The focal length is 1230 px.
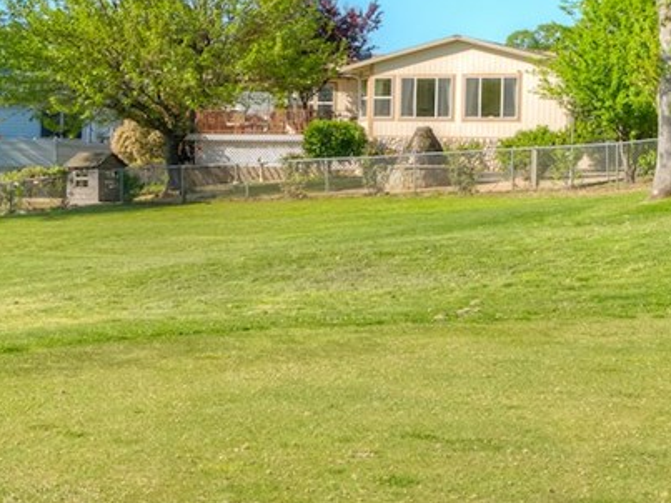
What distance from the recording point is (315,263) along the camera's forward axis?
21574mm

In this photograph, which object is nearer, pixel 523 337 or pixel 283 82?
pixel 523 337

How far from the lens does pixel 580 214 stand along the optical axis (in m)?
26.4

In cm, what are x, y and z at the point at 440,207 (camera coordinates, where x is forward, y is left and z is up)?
(3473, -293, 126)

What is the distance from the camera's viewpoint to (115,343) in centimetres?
1309

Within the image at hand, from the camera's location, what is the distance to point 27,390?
10.1m

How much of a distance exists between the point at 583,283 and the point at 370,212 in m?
18.3

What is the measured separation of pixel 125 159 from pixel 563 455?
4932 centimetres

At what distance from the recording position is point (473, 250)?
70.0ft

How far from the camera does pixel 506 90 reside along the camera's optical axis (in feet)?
169

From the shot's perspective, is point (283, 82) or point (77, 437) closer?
point (77, 437)

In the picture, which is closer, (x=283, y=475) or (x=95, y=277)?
(x=283, y=475)

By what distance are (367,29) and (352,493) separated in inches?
2706

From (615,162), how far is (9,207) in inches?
844

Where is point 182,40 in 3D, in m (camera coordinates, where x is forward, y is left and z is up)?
(47.02, 5.96, 8.19)

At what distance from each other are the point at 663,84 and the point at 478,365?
56.6 feet

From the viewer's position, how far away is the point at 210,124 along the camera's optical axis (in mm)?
58069

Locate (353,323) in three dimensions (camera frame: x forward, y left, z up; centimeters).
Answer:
(1441, -20, -83)

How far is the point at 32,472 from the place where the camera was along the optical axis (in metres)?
7.25

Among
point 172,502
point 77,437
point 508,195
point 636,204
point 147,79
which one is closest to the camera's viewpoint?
point 172,502

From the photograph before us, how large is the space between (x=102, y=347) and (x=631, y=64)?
3237 centimetres

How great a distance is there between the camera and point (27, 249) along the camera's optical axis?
97.4 feet

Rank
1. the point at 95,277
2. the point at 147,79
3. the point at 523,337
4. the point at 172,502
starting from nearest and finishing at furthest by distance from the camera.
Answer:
the point at 172,502 < the point at 523,337 < the point at 95,277 < the point at 147,79
